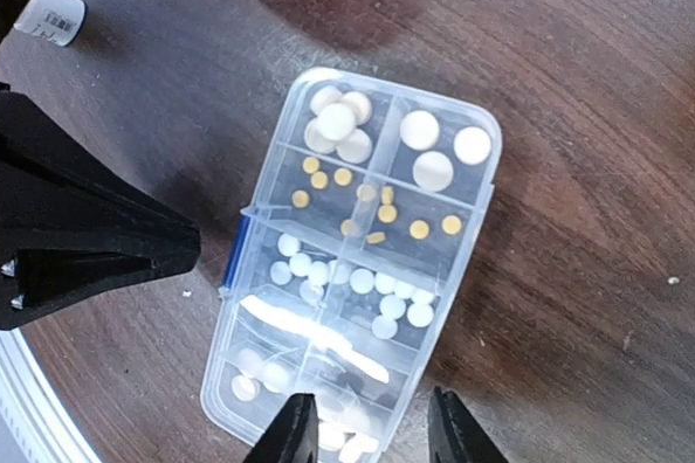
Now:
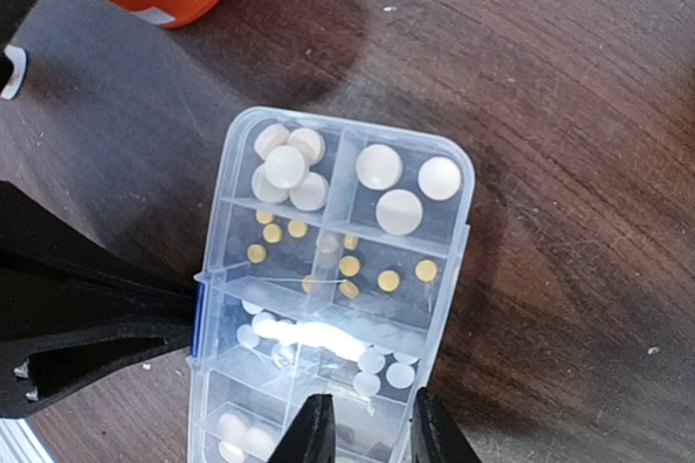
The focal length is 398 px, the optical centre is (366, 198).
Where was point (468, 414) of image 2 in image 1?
[507, 333]
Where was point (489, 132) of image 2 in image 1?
[532, 77]
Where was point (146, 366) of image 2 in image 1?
[187, 293]
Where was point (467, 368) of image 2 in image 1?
[508, 286]
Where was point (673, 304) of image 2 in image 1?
[689, 238]
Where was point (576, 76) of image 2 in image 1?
[603, 38]
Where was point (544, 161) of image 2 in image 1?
[577, 104]
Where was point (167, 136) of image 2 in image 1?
[237, 72]
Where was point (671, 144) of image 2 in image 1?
[683, 99]
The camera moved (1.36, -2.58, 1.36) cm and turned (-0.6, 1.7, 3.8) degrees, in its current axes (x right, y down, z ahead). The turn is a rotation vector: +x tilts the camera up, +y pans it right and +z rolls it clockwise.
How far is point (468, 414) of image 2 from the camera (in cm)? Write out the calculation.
Match in image 1: (507, 333)
Lens distortion: too large to triangulate
Estimated depth ≈ 10.4 cm
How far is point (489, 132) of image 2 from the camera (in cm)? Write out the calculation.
Match in image 1: (532, 77)
Lens distortion: too large to triangulate
Estimated depth ≈ 10.5 cm
